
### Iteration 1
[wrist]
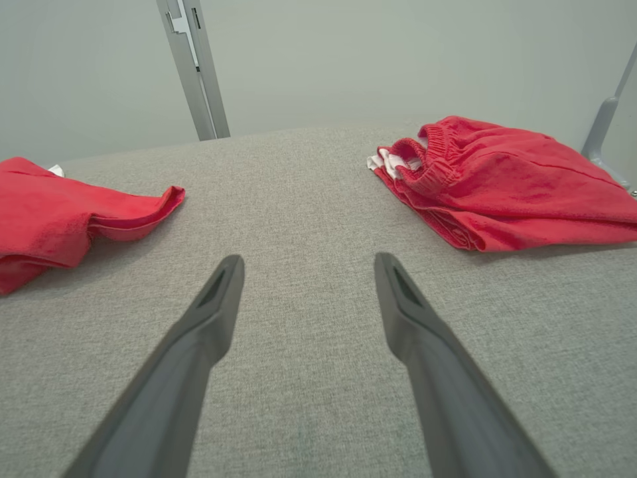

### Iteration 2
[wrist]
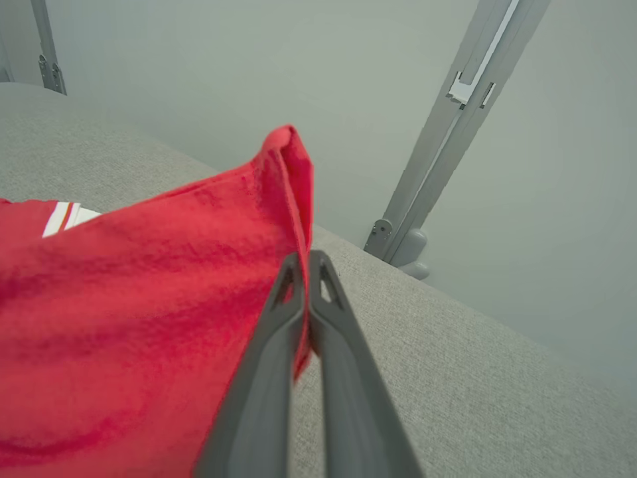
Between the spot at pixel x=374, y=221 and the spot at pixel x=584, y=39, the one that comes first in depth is the spot at pixel x=584, y=39.
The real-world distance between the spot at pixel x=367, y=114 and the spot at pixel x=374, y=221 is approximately 7.9 inches.
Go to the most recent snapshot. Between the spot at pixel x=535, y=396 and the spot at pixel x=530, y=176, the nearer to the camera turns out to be the spot at pixel x=535, y=396.
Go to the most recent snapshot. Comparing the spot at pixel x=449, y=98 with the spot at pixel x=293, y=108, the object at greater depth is the spot at pixel x=293, y=108.
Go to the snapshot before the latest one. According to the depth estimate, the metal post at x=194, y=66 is 25.9 inches from the camera.
